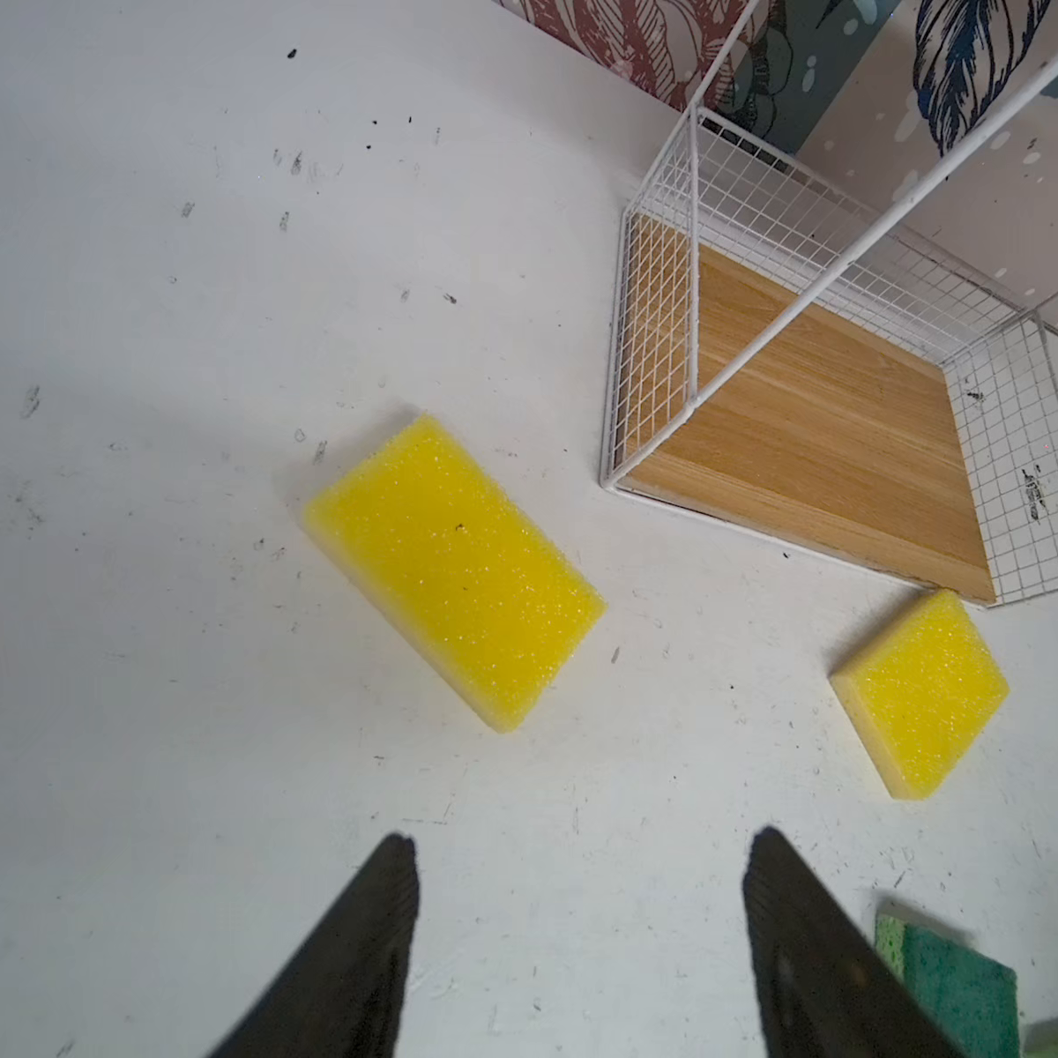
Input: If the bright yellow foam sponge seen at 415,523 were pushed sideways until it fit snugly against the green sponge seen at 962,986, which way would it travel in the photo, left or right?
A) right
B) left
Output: A
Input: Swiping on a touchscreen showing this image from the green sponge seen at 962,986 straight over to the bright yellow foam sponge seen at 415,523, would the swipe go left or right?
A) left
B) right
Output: A
